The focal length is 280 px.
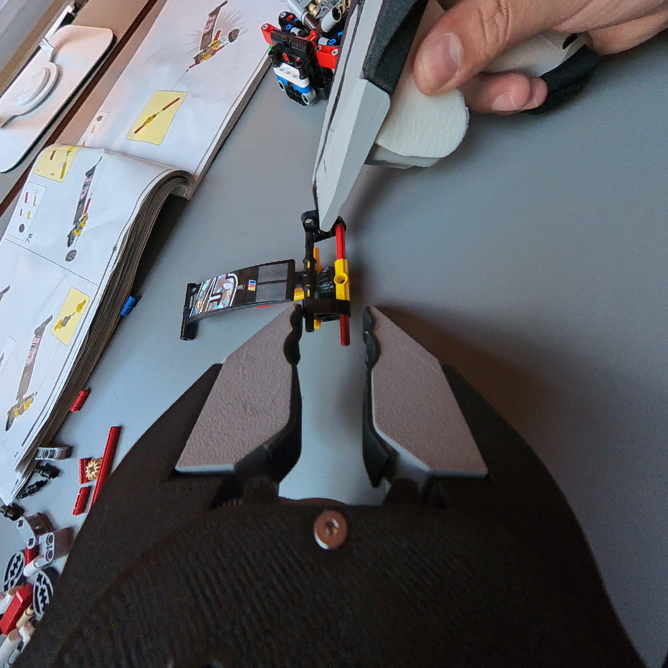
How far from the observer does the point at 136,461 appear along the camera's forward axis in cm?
6.5

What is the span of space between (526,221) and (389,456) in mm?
148

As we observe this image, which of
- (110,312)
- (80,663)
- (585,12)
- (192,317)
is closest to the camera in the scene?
(80,663)

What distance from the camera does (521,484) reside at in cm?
6.0

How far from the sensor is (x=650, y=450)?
11.0 centimetres

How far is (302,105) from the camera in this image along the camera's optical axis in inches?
8.72

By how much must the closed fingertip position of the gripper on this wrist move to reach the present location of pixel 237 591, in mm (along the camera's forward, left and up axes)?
(-109, 15, -54)

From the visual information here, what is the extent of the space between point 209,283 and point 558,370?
189 millimetres

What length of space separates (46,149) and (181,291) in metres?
0.240

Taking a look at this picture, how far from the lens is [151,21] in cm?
33.9

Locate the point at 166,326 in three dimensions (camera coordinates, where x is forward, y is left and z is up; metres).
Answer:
(0.200, 0.119, 0.005)

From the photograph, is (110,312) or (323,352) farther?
(110,312)

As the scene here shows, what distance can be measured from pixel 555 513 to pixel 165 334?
0.719ft

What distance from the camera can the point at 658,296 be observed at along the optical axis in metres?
0.123

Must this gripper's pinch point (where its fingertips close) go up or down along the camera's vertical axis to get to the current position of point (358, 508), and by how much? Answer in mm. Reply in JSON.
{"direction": "down", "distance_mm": 48}

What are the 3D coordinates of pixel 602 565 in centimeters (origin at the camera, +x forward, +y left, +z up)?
(10.5, -10.1, -8.7)

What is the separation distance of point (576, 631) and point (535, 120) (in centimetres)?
22.1

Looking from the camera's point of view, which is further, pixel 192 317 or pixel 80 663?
pixel 192 317

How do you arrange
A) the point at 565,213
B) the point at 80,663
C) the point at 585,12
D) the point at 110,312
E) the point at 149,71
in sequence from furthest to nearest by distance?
the point at 149,71 → the point at 110,312 → the point at 565,213 → the point at 585,12 → the point at 80,663

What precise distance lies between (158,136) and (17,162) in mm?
227

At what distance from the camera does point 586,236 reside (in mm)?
138

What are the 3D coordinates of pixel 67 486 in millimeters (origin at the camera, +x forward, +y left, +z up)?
(186, 177, -101)

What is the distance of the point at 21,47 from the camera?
270 millimetres

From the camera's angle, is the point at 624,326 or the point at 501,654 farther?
the point at 624,326

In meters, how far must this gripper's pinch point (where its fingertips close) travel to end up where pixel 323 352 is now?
0.028

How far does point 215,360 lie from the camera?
0.180 meters

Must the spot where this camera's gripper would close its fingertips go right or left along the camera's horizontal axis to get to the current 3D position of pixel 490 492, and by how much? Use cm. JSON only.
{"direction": "right", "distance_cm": 3.3}
